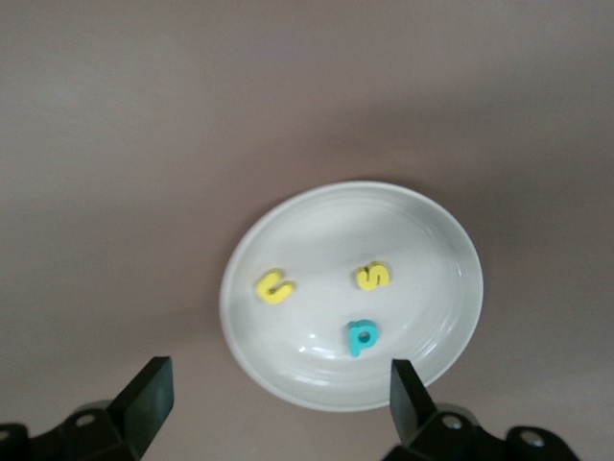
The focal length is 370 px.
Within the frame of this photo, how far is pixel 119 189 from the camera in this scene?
0.268 m

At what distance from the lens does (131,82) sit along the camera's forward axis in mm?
244

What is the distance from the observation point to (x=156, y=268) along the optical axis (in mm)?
290

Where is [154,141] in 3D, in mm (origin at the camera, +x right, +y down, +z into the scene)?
(-107, -63, 257)

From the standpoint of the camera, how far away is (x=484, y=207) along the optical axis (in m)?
0.283

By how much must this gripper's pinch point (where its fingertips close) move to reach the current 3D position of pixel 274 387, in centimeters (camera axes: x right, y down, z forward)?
(-1.8, 6.9, 14.4)

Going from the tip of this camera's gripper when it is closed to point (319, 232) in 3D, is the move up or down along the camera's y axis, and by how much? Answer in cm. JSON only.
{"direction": "up", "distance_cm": 5.9}

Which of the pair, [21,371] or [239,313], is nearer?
[239,313]

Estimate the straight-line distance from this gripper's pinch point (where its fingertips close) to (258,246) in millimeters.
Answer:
122

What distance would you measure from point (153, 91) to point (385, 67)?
15.5 centimetres

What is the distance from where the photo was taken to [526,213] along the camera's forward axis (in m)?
0.285

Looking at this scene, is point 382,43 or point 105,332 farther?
point 105,332

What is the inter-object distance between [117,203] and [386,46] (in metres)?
0.218

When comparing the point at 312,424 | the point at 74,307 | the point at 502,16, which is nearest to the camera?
the point at 502,16

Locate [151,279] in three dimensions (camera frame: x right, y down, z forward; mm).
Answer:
(-125, 37, 293)

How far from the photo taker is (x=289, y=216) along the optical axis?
26.8 cm

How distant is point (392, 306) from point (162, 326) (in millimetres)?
191

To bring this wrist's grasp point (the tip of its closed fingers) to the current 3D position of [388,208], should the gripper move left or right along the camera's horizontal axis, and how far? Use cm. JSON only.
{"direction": "right", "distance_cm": 6.8}

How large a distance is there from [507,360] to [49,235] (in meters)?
0.396

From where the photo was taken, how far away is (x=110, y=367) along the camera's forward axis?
1.051 ft

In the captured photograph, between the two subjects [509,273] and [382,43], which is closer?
[382,43]

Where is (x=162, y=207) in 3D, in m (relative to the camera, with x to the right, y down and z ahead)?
(-0.108, -0.018, 0.274)

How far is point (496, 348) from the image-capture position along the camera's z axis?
0.327 meters

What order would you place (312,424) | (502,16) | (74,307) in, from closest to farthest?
1. (502,16)
2. (74,307)
3. (312,424)

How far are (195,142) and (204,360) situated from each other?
18.5 centimetres

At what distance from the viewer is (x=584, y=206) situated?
0.286 m

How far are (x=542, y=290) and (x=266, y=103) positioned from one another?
0.883 ft
